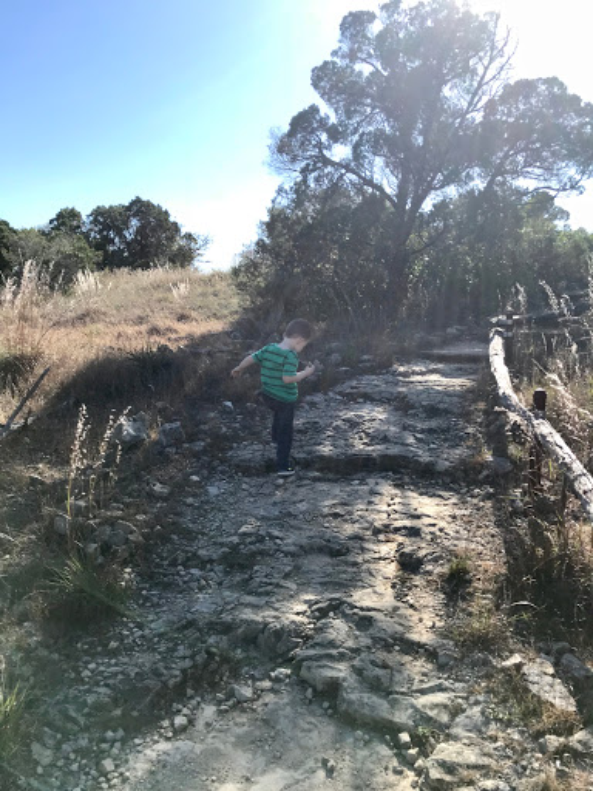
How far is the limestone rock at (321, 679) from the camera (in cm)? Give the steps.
Opposite edges: (299, 672), (345, 678)
Physical size: about 22.3 cm
Size in pixels = sqrt((345 - 299)^2 + (678 - 672)^2) = 46 px
Focal length: about 630 px
Distance = focal length * physical size / size in pixels = 630 * 22.3 / 46 = 305.4 cm
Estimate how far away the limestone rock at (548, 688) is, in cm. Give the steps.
Opposite edges: (535, 658), (570, 712)
Physical size: about 29.6 cm
Size in pixels = sqrt((570 - 535)^2 + (712 - 658)^2) = 64 px
Distance = focal length * physical size / size in pixels = 630 * 29.6 / 64 = 291.4 cm
